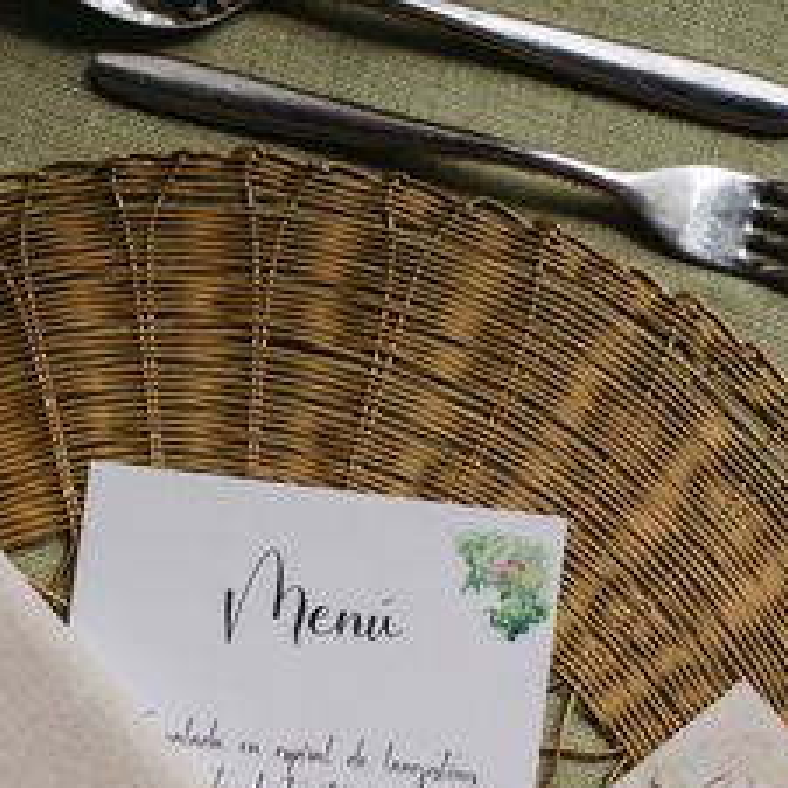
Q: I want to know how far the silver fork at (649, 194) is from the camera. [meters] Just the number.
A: 0.640
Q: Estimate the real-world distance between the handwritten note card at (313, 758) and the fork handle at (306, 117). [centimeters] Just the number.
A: 13.6
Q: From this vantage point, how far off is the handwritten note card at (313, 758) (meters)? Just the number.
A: 0.623
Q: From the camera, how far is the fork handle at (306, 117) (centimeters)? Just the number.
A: 64.1
